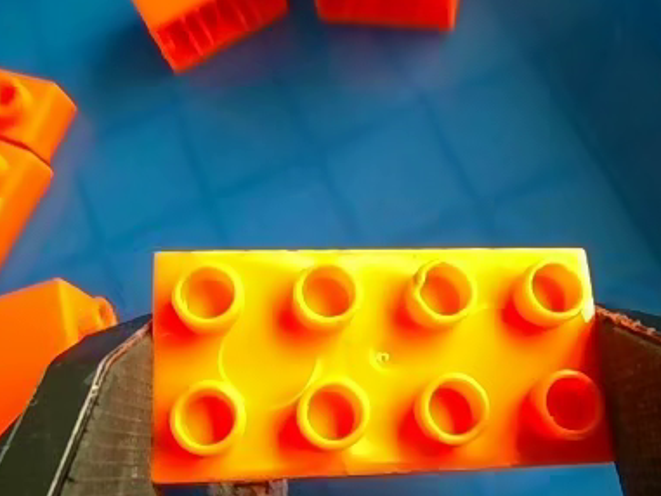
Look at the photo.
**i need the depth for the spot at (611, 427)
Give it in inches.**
3.6 inches

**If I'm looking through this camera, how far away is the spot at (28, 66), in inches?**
6.5 inches

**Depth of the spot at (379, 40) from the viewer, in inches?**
6.0 inches

